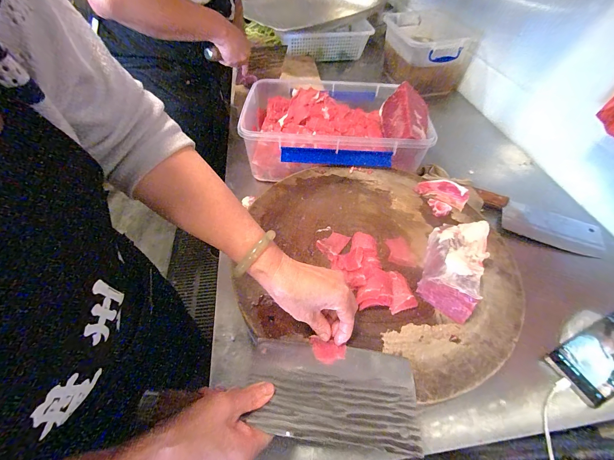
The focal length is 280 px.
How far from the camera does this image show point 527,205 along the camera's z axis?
0.628 meters

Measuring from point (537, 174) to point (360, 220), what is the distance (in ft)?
1.746

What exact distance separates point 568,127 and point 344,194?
65.1 cm

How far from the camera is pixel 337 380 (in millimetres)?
319

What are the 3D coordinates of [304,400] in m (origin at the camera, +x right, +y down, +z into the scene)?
(-0.003, 0.184, 0.302)

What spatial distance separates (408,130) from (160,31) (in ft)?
1.658

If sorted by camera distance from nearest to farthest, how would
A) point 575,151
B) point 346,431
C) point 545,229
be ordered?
1. point 346,431
2. point 545,229
3. point 575,151

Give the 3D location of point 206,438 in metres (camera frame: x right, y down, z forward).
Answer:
(-0.087, 0.182, 0.244)

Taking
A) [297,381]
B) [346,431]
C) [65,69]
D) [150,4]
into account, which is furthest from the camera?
[150,4]

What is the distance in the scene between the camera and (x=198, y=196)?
0.283 meters

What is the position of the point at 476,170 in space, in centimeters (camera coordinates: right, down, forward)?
(43.9, -15.5, 72.6)

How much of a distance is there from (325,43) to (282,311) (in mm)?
1107

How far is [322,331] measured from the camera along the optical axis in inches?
13.49

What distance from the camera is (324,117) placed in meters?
0.640

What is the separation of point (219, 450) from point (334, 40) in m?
1.272

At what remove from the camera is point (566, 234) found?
0.586m

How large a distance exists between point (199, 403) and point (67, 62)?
0.952 ft

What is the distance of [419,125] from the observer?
0.597 metres

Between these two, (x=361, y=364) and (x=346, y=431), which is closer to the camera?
(x=346, y=431)

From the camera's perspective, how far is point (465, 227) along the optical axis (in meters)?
0.464

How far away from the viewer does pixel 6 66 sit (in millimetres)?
141

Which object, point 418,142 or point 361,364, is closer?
point 361,364

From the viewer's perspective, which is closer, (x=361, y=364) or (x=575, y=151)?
(x=361, y=364)
